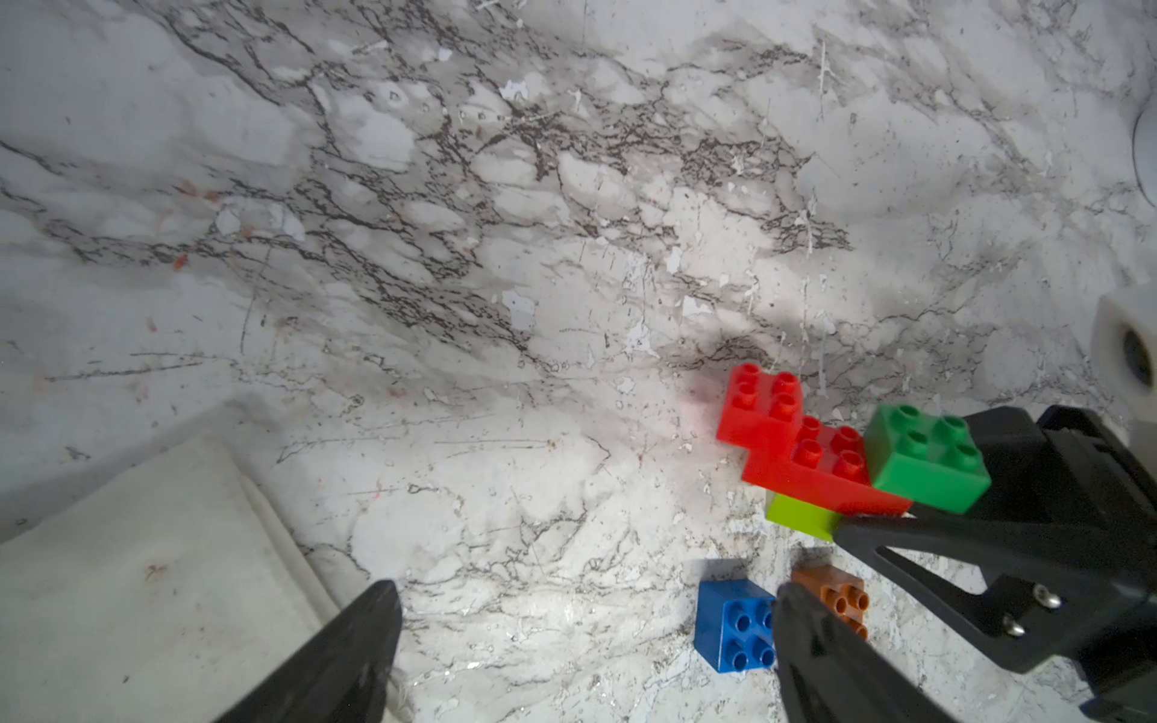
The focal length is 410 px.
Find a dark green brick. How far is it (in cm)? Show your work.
Location: (926, 458)
Edges: (915, 501), (938, 416)
Size in the image = sqrt((938 - 915)^2 + (501 - 416)^2) = 88 px
Actual size ≈ 3.5 cm
Distance from the camera = focal length * actual size / size in the image = 410 * 3.5 / 88 = 16.3 cm
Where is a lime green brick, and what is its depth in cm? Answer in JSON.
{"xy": [802, 516], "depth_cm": 17.6}
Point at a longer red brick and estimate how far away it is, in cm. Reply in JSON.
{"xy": [826, 466], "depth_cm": 16.6}
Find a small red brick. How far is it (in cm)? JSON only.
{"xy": [760, 400], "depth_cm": 17.1}
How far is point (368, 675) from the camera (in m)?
0.084
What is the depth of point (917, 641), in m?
0.259
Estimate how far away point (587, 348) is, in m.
0.187
